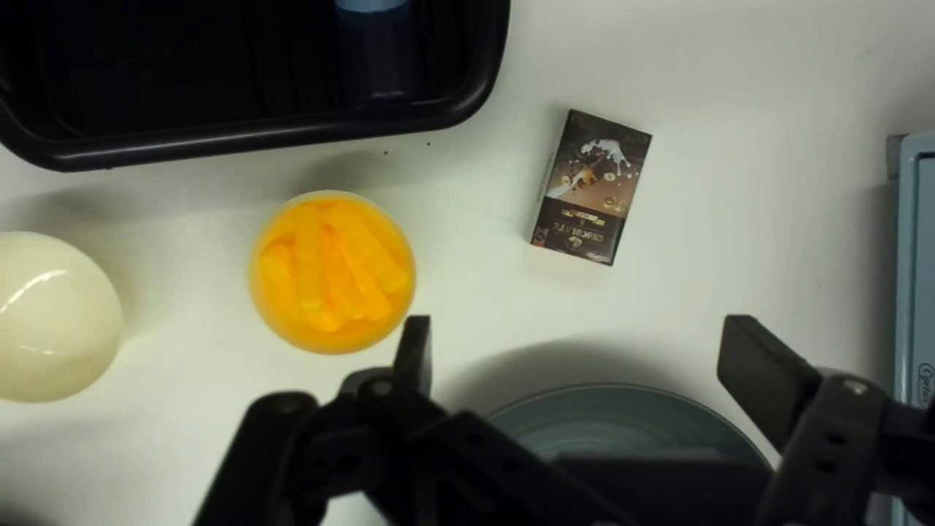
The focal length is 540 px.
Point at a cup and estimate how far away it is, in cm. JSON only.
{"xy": [332, 273], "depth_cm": 25.6}
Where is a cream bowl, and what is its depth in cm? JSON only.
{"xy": [51, 322], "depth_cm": 27.0}
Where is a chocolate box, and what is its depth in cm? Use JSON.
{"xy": [592, 191], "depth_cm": 29.4}
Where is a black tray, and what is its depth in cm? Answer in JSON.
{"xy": [292, 124], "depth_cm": 25.2}
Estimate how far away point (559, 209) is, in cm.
29.4
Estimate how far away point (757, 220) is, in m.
0.331
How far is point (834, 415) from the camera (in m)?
0.099
